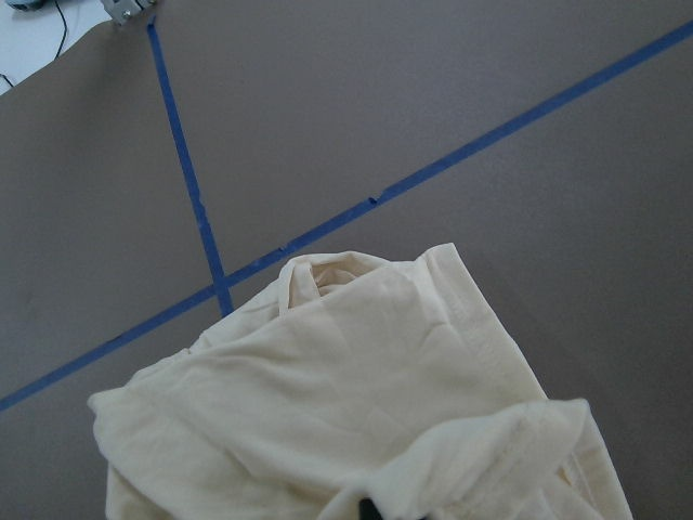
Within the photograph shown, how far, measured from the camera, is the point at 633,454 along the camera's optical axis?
0.797ft

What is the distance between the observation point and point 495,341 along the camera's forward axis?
27.9 centimetres

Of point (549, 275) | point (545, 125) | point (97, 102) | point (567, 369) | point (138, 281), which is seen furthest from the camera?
point (97, 102)

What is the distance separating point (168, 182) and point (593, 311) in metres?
0.35

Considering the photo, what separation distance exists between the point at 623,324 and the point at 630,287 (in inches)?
0.85

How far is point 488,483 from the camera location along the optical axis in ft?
0.63

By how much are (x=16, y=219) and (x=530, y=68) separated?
1.592 ft

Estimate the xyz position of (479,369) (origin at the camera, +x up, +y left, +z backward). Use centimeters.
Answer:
(-6.2, -7.2, -27.6)

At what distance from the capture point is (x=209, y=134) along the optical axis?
0.45 m

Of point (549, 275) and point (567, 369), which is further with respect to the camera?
point (549, 275)

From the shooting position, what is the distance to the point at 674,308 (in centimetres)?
26.3

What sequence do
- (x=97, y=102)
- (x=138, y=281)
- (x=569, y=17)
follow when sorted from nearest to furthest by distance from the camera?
(x=569, y=17)
(x=138, y=281)
(x=97, y=102)

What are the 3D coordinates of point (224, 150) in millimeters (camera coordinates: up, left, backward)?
(93, 106, -430)

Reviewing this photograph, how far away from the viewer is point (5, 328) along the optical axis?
1.418 feet

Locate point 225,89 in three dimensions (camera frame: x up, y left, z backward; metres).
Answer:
(0.156, 0.113, -0.463)

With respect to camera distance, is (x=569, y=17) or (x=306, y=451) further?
(x=569, y=17)

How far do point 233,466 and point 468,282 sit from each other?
172 millimetres

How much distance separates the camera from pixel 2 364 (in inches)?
16.36

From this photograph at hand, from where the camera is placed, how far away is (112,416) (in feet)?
1.01

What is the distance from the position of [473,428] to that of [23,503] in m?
0.33

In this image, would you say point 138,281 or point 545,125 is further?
point 138,281

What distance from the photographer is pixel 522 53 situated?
364 millimetres

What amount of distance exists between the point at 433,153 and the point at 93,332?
0.30 metres
